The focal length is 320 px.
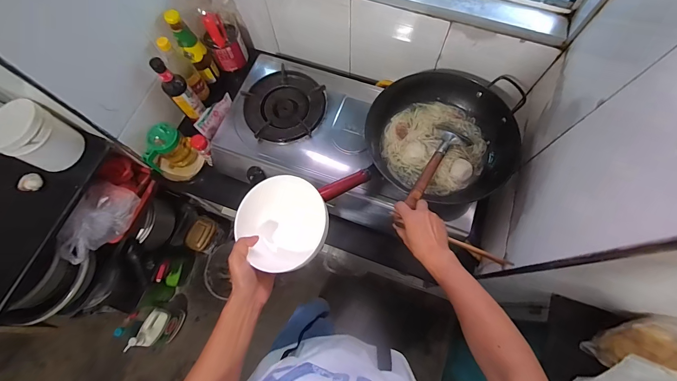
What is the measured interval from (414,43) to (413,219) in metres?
0.762

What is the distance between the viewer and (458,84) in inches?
31.42

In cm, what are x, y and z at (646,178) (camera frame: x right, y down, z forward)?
(36.4, -1.4, 37.6)

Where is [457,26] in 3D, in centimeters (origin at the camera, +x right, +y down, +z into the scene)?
(28.5, -39.1, 75.9)

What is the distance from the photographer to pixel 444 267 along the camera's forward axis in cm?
52.3

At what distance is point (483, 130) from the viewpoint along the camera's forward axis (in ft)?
2.625

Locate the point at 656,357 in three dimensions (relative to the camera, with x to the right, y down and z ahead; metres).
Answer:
(0.516, 0.270, 0.515)

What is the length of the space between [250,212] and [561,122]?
2.041 feet

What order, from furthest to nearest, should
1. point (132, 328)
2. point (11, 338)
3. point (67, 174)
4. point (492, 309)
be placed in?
point (11, 338)
point (132, 328)
point (67, 174)
point (492, 309)

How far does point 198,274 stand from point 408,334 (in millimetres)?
1000

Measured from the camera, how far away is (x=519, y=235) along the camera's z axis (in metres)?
0.658

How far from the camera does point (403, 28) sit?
41.87 inches

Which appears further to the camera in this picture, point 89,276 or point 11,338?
point 11,338

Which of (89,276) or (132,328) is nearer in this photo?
(89,276)

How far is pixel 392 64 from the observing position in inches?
44.67

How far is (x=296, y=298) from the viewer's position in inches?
59.27

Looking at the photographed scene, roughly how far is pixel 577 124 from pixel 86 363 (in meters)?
2.145

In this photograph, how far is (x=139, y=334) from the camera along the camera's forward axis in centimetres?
128.2

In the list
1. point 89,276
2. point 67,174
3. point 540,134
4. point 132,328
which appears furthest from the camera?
point 132,328

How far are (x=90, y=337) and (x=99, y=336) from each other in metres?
0.034

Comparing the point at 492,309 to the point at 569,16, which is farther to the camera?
the point at 569,16

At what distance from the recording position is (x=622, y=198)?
40.5 centimetres

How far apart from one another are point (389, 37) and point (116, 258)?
1.177 m
